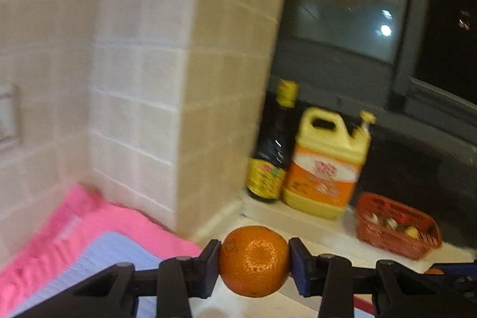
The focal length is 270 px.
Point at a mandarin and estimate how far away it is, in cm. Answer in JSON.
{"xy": [253, 260], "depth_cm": 12.9}
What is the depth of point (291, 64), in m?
0.548
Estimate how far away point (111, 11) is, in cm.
30.4
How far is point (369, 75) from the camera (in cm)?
49.9
